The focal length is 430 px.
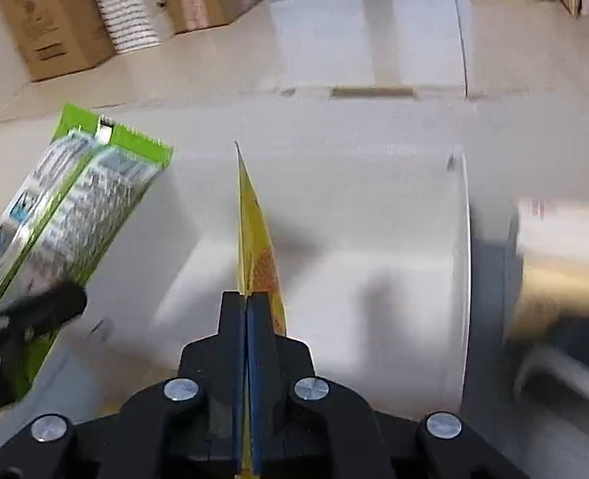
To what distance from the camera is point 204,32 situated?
2.321ft

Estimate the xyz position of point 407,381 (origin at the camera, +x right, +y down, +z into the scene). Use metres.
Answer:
(0.086, 0.107, 0.298)

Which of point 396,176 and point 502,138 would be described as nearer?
point 396,176

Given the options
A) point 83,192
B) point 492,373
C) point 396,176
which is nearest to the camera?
point 83,192

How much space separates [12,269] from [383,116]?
0.354m

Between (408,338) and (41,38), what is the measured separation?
85.9cm

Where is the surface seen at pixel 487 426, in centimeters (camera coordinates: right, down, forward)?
(14.2, 13.6, 26.3)

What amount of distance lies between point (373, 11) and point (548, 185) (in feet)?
1.305

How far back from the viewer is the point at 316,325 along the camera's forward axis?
1.153 feet

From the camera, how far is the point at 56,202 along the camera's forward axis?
0.185 m

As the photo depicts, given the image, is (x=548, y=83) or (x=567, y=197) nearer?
(x=548, y=83)

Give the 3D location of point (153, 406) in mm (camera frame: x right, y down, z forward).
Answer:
(-27, 34, 76)

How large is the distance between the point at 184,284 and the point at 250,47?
0.365m

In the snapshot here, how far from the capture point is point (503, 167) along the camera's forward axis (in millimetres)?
392

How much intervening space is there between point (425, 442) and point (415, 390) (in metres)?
0.241

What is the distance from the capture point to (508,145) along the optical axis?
377mm

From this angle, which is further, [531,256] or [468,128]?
[468,128]

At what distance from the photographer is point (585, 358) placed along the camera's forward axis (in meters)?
0.212

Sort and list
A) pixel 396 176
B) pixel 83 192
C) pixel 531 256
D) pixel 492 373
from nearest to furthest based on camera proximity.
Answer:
pixel 83 192 → pixel 531 256 → pixel 492 373 → pixel 396 176

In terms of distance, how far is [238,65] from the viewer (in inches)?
20.63

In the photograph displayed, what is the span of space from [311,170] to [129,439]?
0.308m

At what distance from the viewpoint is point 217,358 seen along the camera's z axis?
0.097 metres

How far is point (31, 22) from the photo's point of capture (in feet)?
2.175
